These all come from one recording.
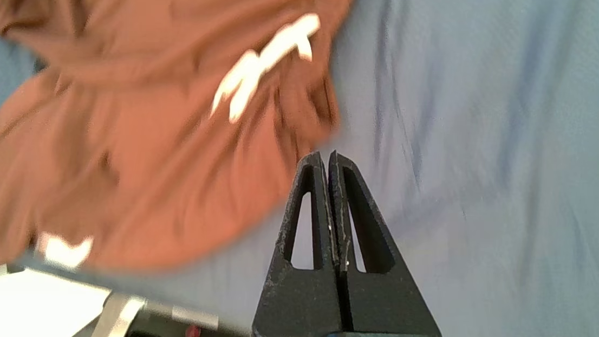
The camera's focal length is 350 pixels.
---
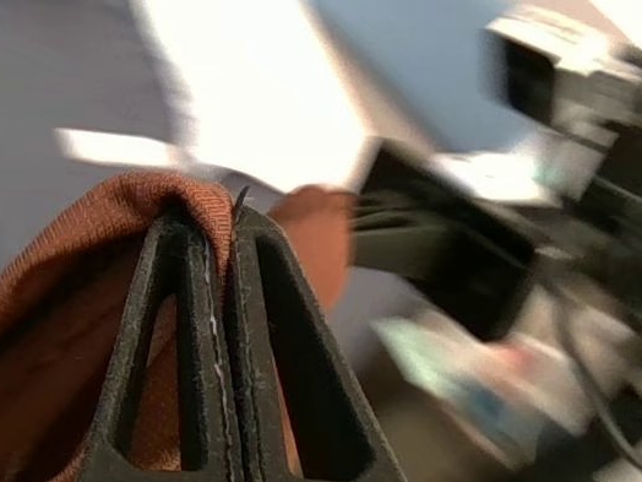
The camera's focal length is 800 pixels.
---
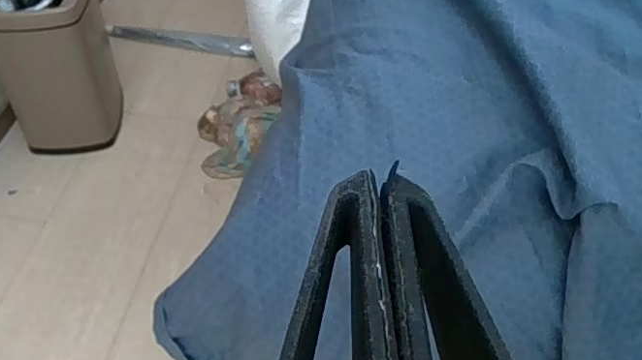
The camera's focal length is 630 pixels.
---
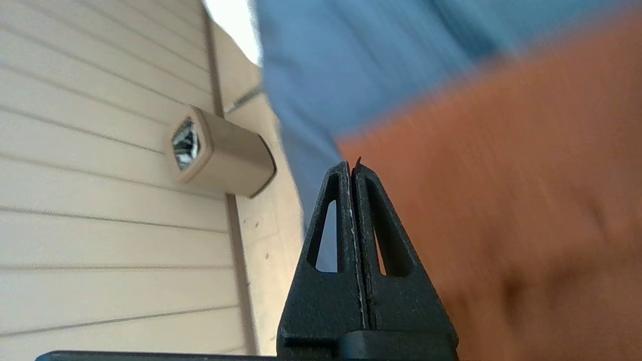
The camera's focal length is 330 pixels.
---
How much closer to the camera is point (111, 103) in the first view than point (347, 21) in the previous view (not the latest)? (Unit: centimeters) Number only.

8.4

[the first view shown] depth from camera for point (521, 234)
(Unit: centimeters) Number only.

31.9

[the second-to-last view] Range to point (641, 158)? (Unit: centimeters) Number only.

34.8

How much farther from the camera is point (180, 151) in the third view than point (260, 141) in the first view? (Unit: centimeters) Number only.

84.1

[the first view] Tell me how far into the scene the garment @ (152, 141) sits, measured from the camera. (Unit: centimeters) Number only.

36.8

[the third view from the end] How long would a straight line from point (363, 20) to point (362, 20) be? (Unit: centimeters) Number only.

0.4

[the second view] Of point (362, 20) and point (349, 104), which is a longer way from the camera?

point (362, 20)

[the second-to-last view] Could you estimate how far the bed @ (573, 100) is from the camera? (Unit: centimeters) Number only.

35.5

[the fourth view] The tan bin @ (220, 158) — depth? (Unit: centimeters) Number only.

91.5

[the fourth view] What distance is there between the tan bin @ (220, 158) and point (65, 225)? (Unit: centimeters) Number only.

38.6

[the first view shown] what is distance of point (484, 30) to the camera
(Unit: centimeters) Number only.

35.9

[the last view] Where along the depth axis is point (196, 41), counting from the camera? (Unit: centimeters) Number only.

135.2

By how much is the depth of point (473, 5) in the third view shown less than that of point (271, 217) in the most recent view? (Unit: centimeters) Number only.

66.6

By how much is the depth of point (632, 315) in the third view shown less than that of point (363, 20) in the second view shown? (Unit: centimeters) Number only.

160.2

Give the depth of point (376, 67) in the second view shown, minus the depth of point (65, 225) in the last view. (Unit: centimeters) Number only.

114.7

